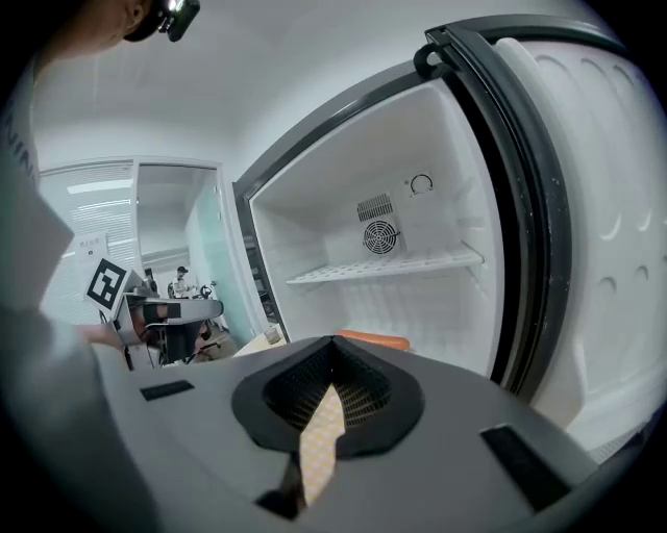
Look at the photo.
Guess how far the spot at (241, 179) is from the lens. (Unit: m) Around 1.451 m.
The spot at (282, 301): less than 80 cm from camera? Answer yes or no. Yes.
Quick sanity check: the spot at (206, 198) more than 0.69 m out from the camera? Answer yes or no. Yes.
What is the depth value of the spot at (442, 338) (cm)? Around 28.6 cm.
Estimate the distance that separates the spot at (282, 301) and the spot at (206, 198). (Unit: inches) Around 81.3 in.
